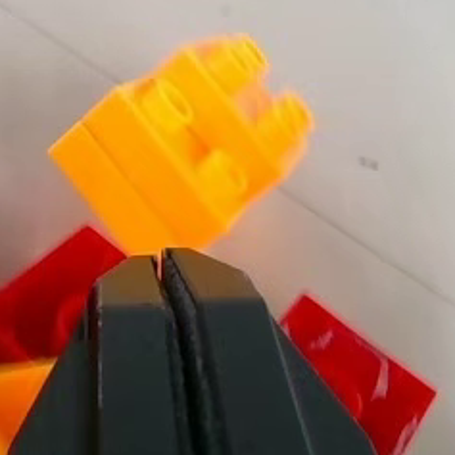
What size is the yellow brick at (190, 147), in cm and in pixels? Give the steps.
Real size ≈ 3.3 cm
Endpoints: (136, 80), (241, 212)
Apparent size = sqrt((241 - 136)^2 + (212 - 80)^2) = 169 px
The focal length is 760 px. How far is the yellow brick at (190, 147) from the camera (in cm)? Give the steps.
Depth = focal length * real size / apparent size = 760 * 3.3 / 169 = 14.8 cm
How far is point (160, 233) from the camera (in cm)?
14.7
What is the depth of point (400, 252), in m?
0.190
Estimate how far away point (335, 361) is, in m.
0.132
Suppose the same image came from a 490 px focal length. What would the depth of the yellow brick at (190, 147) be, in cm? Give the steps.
Depth = focal length * real size / apparent size = 490 * 3.3 / 169 = 9.6 cm
